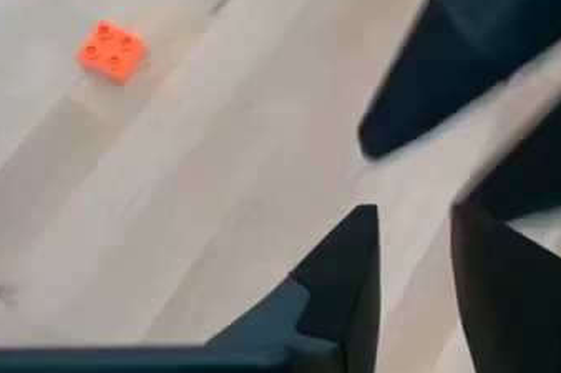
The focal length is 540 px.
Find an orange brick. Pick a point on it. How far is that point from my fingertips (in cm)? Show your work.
Where the fingertips would meet: pixel (411, 237), depth ≈ 10.9 cm
Orange brick: pixel (110, 53), depth ≈ 37.4 cm
Forward = object depth - fingertip depth = 37.4 - 10.9 = 26.5 cm
Right of the fingertips ≈ -18.4 cm
Down from the fingertips ≈ -8.2 cm
Straight-line distance = √(forward² + right² + down²) = √(26.5² + (-18.4)² + (-8.2)²) = 33.3 cm
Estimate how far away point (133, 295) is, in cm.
36.0
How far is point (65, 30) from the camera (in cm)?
38.8
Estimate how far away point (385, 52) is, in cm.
44.7
